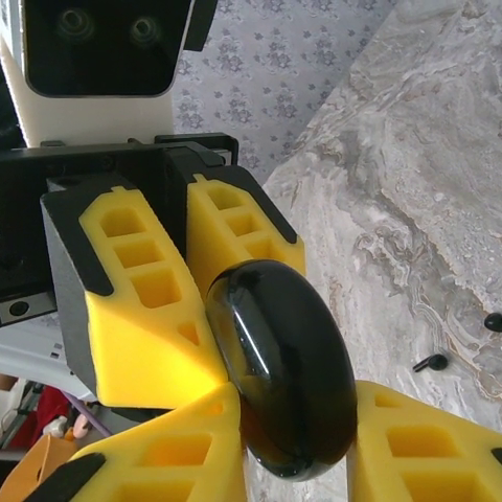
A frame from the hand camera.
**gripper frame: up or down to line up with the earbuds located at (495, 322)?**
Down.

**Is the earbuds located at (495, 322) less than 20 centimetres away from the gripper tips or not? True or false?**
False.

